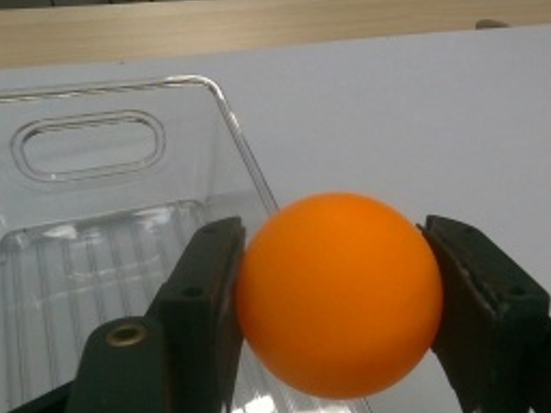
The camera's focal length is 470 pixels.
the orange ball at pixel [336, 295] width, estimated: 33 millimetres
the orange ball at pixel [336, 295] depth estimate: 68 millimetres
